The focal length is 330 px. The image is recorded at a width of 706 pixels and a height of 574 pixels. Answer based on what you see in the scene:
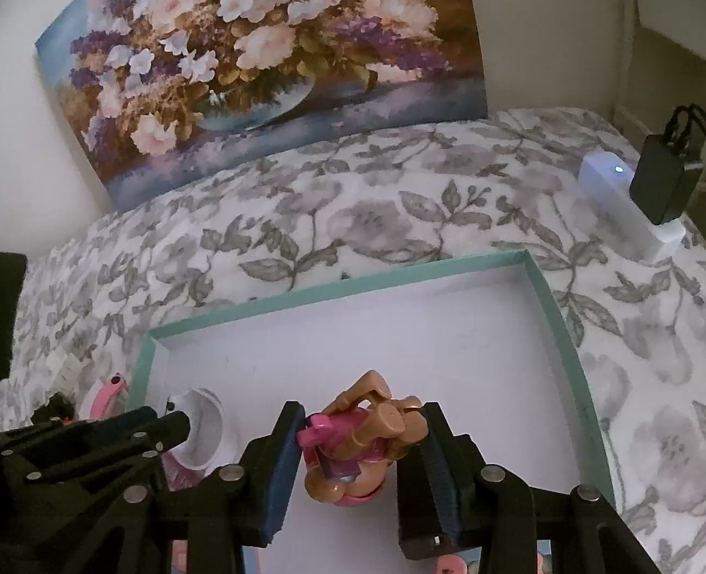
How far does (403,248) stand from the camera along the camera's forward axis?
0.25m

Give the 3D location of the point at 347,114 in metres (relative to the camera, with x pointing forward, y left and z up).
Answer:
(0.368, 0.007, 0.210)

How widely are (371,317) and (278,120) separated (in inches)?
11.74

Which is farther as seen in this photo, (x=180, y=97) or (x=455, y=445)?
(x=180, y=97)

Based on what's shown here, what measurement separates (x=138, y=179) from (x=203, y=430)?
17.02 inches

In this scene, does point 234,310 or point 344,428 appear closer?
point 344,428

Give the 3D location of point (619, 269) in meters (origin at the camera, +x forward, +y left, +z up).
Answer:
(0.195, -0.203, 0.020)

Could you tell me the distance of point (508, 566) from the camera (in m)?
0.04

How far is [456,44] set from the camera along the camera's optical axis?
29.1 cm

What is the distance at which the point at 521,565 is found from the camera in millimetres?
40

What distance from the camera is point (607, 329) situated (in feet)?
0.57

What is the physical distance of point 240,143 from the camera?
396 millimetres

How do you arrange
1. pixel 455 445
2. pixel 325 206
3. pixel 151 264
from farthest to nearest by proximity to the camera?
pixel 151 264 > pixel 325 206 > pixel 455 445

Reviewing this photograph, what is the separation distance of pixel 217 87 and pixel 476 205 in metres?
0.34

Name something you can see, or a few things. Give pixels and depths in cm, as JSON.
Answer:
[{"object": "black box", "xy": [422, 531], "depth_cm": 10.4}, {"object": "white power strip", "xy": [628, 206], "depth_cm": 19.9}, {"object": "watch", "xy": [206, 412], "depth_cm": 19.2}, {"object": "tray", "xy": [341, 288], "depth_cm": 21.1}]

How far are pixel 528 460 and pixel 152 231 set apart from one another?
46.8 cm

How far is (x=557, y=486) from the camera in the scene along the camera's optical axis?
0.13 m

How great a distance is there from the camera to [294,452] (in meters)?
0.10
